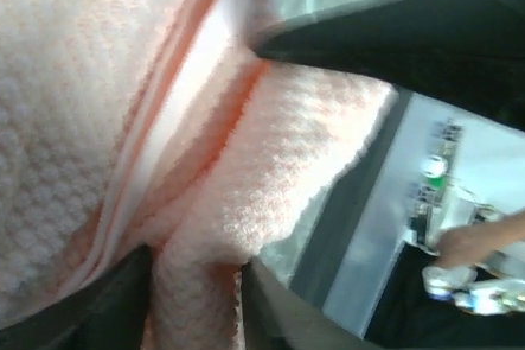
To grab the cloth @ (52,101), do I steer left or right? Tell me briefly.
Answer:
Should be left.
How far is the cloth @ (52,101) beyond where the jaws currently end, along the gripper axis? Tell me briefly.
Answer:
The cloth @ (52,101) is 0.3 inches ahead.
